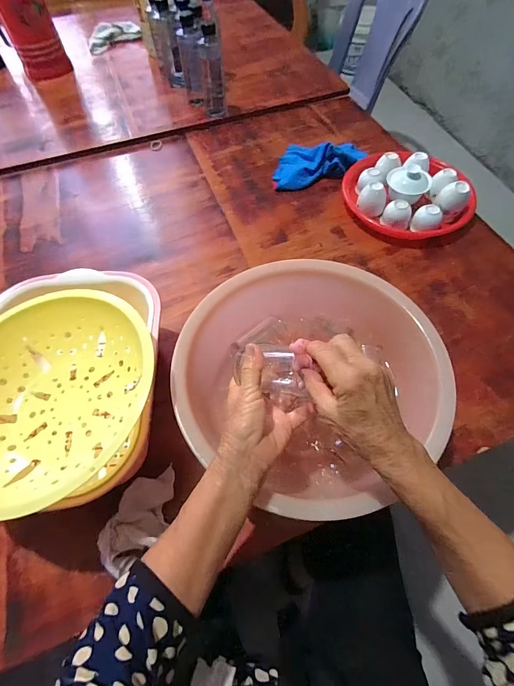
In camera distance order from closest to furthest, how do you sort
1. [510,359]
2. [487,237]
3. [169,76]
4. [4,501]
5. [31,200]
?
[4,501] < [510,359] < [487,237] < [31,200] < [169,76]

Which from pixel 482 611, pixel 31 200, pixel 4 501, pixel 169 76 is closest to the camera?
pixel 482 611

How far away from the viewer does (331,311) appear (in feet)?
1.733

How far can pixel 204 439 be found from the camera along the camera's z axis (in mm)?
378

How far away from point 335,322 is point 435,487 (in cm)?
30.4

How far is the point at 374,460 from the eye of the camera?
0.281 meters

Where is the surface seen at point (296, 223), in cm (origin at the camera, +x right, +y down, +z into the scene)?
(7.9, -24.0, 68.6)

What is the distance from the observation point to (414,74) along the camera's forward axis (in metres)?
1.698

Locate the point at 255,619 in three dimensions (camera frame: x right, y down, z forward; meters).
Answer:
(-0.003, 0.425, 0.527)

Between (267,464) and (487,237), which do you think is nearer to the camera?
(267,464)

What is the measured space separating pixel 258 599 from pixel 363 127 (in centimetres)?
100.8

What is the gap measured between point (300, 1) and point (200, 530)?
247.5 centimetres

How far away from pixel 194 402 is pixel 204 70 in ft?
2.610

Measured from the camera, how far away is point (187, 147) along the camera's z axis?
820mm

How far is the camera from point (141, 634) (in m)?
0.252

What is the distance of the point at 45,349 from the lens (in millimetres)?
457

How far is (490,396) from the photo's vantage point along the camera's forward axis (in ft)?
1.637

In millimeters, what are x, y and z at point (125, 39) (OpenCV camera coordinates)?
(-422, -977, 1100)

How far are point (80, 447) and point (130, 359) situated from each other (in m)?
0.115

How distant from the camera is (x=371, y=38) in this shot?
1.182 metres

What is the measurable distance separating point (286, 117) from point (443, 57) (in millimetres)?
1262

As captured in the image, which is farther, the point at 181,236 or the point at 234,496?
the point at 181,236

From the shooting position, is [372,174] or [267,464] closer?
[267,464]
